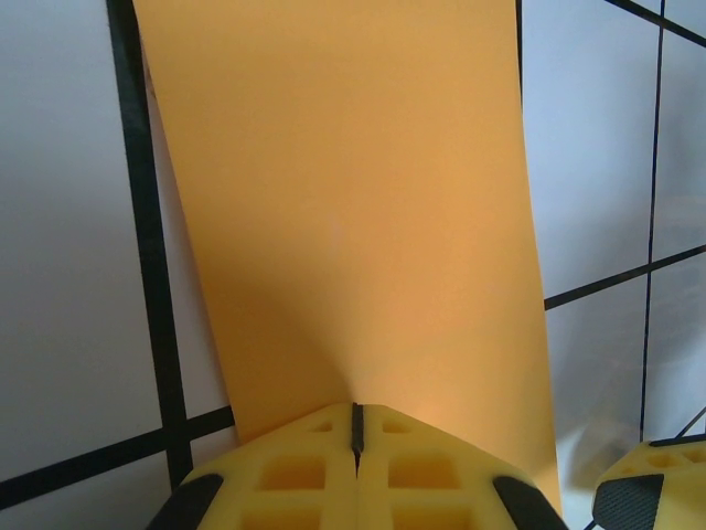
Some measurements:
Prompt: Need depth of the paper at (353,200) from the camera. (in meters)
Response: 0.091 meters

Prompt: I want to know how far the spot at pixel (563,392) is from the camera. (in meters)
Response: 0.153 meters

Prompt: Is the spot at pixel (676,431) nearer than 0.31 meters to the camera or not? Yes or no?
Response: yes

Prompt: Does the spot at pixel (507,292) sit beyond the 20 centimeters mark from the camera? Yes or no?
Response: no

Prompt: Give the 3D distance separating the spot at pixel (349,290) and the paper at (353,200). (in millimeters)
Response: 19 millimeters

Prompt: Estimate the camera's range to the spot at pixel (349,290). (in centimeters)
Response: 9.2 centimeters

